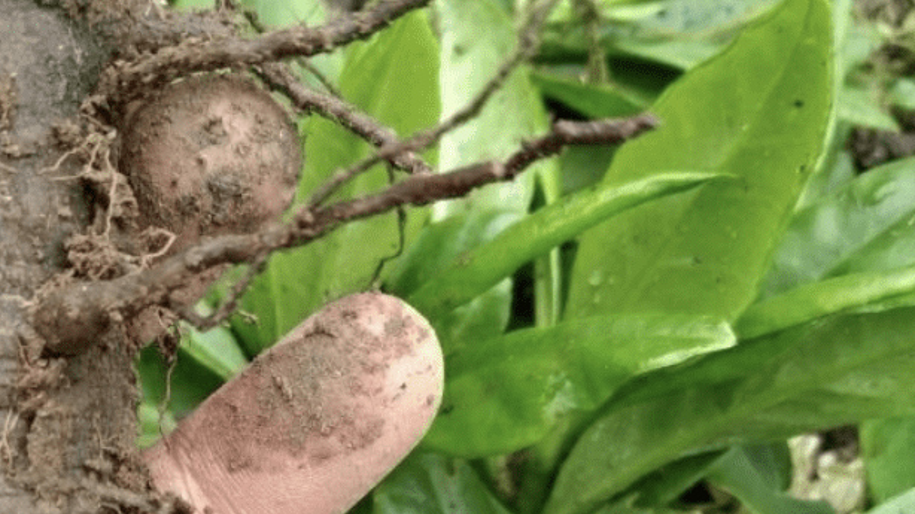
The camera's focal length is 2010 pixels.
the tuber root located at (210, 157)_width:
19 millimeters
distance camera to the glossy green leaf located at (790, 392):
277 millimeters
